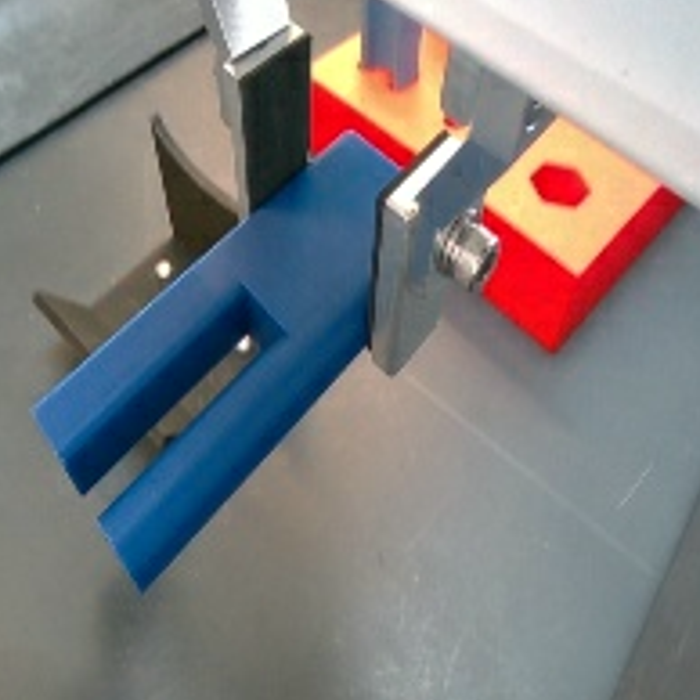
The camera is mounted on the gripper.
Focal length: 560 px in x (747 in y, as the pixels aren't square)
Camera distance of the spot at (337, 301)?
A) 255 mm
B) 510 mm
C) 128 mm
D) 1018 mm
C)
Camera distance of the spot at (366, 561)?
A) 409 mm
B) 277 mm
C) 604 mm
B)
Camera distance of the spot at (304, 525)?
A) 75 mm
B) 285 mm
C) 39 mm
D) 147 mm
B)
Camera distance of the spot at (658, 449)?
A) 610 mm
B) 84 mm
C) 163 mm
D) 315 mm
D)
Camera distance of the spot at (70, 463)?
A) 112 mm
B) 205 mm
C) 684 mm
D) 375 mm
A)
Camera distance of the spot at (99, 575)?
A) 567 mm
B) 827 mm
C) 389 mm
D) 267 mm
D)
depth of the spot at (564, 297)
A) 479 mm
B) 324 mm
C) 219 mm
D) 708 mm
B)
